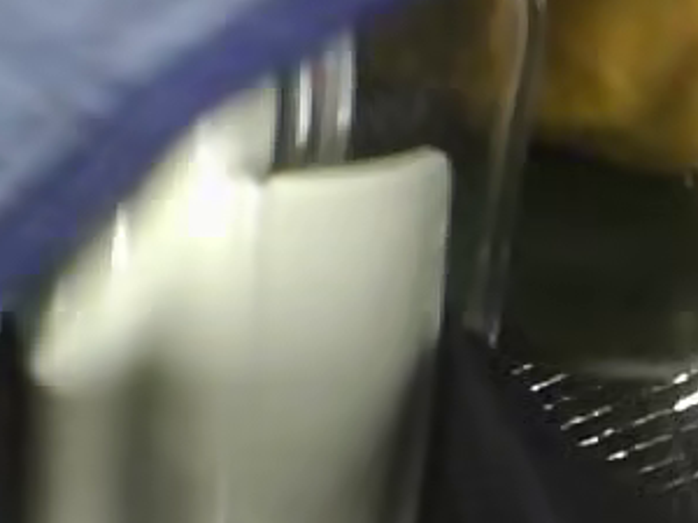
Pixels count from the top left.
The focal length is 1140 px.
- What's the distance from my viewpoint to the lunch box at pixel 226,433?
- 0.096 meters
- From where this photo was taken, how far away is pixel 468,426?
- 0.102 meters
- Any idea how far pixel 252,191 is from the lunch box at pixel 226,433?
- 0.021 meters
